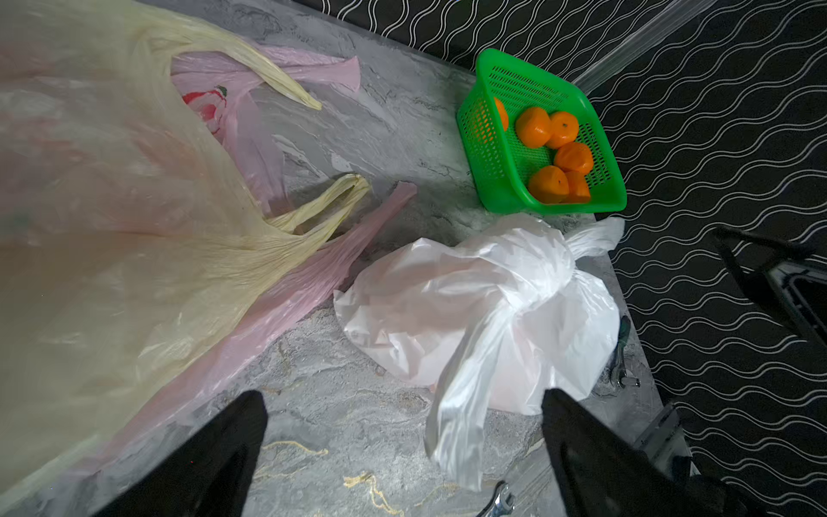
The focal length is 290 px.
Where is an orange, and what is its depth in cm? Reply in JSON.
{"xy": [564, 132], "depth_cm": 62.1}
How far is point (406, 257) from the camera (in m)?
0.258
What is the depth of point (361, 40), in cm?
45.2
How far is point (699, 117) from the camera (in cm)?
59.9
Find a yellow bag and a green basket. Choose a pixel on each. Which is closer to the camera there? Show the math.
Yellow bag: at (142, 252), depth ~ 20.1 cm
Green basket: at (504, 162), depth ~ 40.8 cm
Comparison: 20.1 < 40.8
Closer: yellow bag
